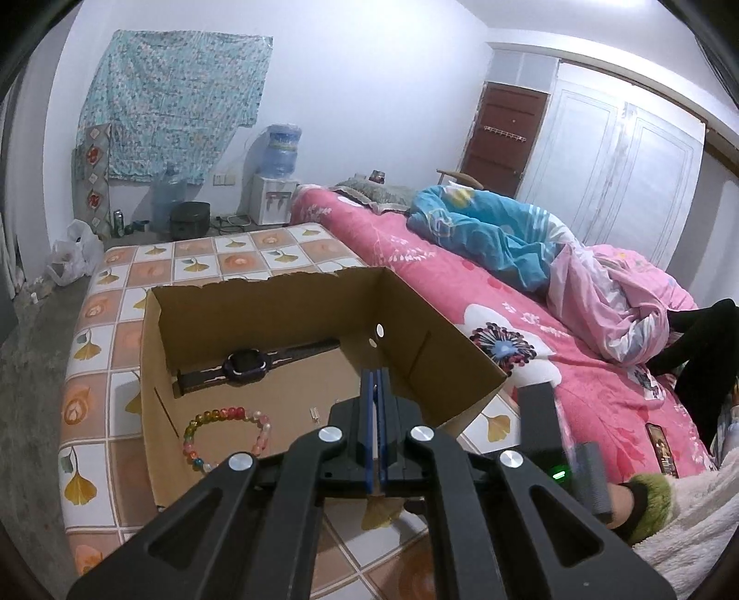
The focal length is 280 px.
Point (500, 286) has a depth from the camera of 689 mm.
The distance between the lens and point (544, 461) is 120 mm.
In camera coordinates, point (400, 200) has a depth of 1010 mm.
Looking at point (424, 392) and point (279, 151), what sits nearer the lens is point (424, 392).
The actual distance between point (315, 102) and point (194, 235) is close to 1328 mm.
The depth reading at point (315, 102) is 1710 mm.
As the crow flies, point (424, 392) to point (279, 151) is 1927 mm.
